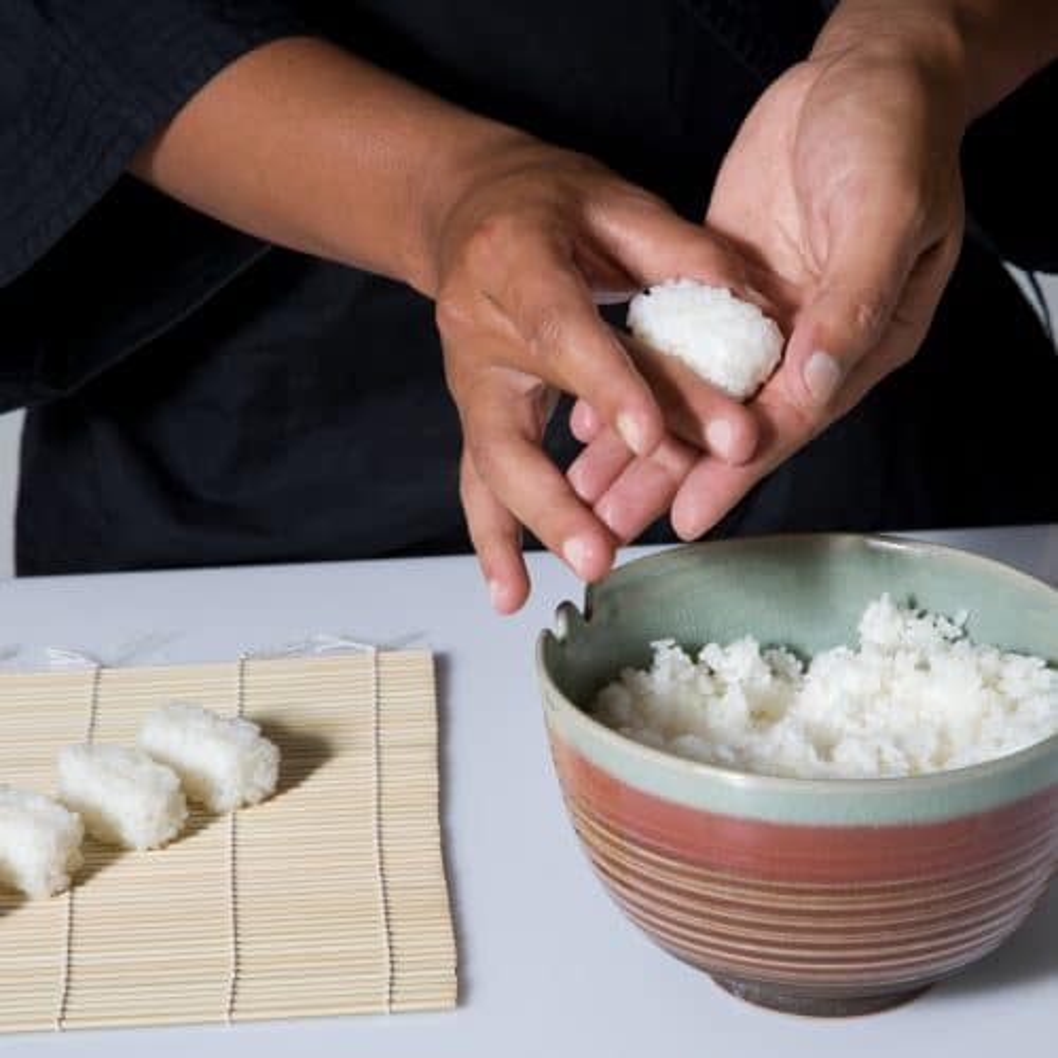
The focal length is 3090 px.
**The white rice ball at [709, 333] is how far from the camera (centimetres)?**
108.2 cm

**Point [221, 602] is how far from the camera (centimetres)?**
130.2 cm

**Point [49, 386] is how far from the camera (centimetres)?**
141.0 cm

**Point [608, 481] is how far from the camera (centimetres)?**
109.3 cm

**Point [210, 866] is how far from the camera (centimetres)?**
109.5 cm

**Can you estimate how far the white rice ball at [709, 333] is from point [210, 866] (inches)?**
10.2 in

